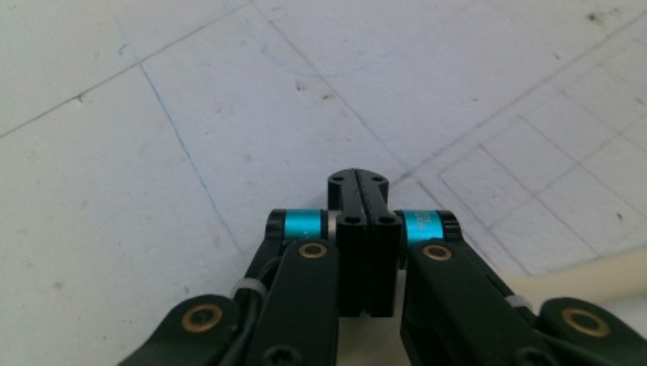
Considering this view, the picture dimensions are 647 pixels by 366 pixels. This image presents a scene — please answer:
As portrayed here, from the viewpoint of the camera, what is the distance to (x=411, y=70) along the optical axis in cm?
13.7

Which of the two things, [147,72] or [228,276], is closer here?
[228,276]

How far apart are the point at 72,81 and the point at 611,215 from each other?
231 millimetres

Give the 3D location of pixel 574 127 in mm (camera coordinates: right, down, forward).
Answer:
(88, -20, 116)

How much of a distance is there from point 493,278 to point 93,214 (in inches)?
5.41

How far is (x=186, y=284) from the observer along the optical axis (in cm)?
11.0

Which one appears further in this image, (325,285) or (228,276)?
(228,276)

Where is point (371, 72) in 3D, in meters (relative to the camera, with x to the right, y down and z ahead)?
(0.020, -0.047, 0.140)

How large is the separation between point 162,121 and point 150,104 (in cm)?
1.3

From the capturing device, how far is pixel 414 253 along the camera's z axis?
0.228ft

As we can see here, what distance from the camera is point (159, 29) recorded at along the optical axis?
17.3 cm

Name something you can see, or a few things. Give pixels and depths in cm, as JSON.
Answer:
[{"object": "white worktop", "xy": [153, 115], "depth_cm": 14.6}, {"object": "cream-coloured handle", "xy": [588, 278], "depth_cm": 9.5}]

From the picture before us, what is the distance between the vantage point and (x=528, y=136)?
117 mm

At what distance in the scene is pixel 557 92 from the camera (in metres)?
0.123

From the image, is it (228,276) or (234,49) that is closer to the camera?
(228,276)

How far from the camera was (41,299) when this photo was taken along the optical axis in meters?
0.114

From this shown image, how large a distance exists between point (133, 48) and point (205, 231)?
0.377ft

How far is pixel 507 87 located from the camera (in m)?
0.127
